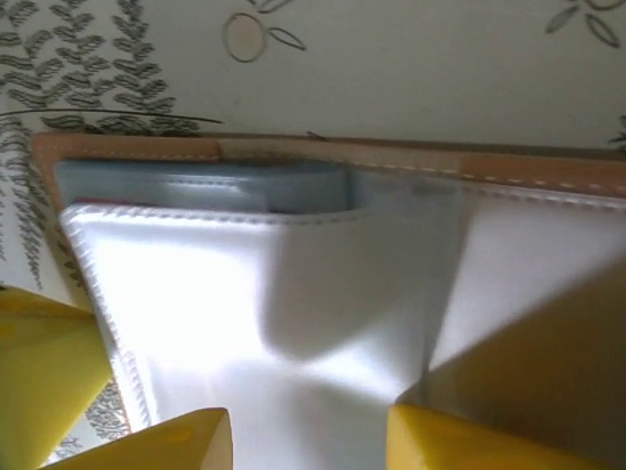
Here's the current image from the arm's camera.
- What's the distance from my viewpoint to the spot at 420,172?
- Around 3.0 in.
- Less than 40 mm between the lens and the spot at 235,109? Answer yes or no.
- No
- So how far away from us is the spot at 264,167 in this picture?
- About 3.4 in from the camera.
